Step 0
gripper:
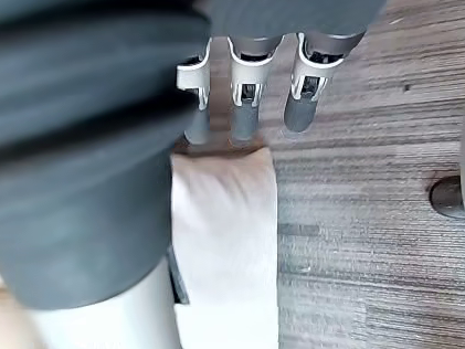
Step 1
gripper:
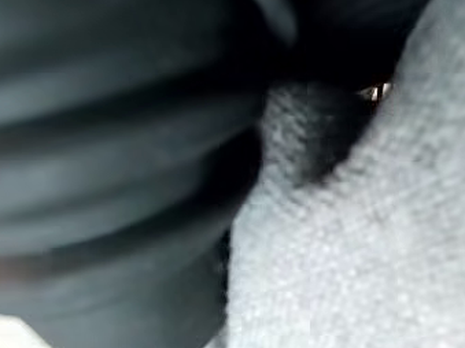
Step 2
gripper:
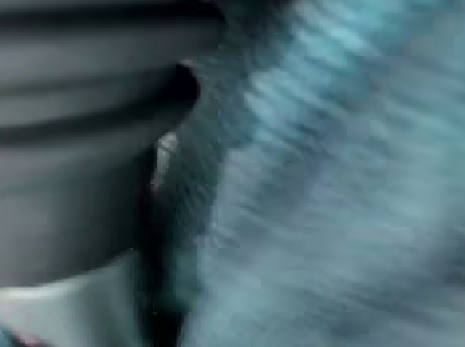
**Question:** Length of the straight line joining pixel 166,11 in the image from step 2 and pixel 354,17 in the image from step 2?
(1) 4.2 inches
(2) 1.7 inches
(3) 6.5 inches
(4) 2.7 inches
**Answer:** (2)

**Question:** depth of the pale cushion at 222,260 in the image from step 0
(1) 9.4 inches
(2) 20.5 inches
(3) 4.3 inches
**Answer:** (2)

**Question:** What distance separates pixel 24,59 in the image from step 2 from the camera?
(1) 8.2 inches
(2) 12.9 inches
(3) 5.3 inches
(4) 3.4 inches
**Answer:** (4)

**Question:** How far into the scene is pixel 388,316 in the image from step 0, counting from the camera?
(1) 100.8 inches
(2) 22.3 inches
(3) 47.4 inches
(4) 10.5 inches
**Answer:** (2)

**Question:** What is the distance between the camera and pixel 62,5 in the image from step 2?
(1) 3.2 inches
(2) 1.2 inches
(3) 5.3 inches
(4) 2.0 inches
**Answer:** (1)

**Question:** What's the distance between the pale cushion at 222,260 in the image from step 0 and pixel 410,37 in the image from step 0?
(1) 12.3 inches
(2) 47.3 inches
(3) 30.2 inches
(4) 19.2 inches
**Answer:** (4)

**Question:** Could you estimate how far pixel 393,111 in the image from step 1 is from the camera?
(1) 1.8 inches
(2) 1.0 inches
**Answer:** (1)

